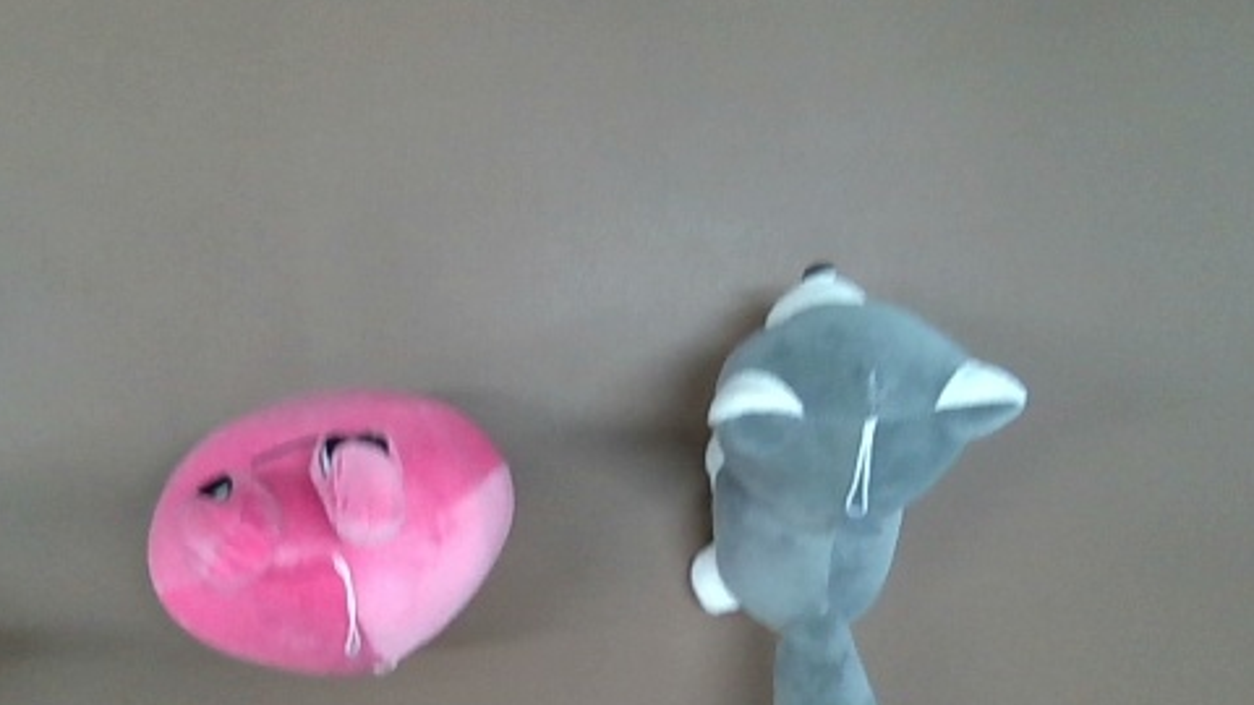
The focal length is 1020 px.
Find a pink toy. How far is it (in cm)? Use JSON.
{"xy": [333, 531], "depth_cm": 44.6}
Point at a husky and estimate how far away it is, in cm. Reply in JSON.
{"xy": [837, 484], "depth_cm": 46.4}
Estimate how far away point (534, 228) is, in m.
0.589
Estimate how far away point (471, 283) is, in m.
0.593
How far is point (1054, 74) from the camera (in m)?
0.578
